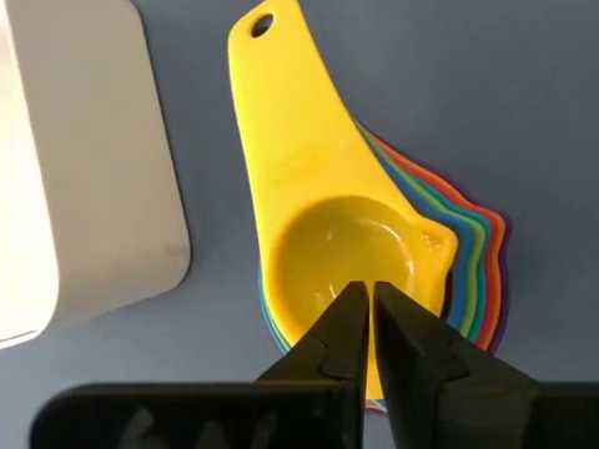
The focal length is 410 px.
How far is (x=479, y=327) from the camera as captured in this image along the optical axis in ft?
0.393

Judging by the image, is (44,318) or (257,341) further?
(257,341)

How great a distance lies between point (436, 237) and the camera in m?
0.107

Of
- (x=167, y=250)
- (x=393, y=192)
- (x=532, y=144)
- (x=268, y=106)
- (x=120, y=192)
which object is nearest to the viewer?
(x=393, y=192)

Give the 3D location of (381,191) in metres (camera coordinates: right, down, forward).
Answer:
(0.023, -0.009, 0.112)

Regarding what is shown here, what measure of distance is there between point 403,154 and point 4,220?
249 millimetres

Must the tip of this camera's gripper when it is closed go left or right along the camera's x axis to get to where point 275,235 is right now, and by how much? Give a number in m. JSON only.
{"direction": "left", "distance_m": 0.026}

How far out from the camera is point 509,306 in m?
0.160

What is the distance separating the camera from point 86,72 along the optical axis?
0.194 metres

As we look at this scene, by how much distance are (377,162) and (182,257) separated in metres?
0.144

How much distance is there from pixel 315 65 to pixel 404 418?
0.106m

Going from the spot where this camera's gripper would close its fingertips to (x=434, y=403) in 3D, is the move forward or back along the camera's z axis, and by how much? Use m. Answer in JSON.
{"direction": "back", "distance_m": 0.051}

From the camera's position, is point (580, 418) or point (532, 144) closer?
point (580, 418)

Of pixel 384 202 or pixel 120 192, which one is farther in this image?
pixel 120 192

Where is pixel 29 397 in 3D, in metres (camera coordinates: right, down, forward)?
(-0.189, 0.122, 0.298)

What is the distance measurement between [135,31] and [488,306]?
0.232 meters

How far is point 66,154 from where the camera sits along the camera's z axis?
172 millimetres

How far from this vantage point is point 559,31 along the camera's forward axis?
0.151m

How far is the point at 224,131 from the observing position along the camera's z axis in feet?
0.727

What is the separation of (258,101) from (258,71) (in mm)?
12

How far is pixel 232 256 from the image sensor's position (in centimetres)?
22.0

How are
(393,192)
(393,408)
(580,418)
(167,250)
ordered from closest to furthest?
1. (580,418)
2. (393,408)
3. (393,192)
4. (167,250)

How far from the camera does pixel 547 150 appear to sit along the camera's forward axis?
0.503ft

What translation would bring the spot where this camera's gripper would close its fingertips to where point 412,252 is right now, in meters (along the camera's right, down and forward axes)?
(0.013, -0.012, 0.006)

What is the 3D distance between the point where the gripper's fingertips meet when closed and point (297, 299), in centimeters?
2.5

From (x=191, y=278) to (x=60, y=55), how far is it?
0.401 feet

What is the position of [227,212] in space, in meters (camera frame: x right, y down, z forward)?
(-0.038, -0.006, 0.221)
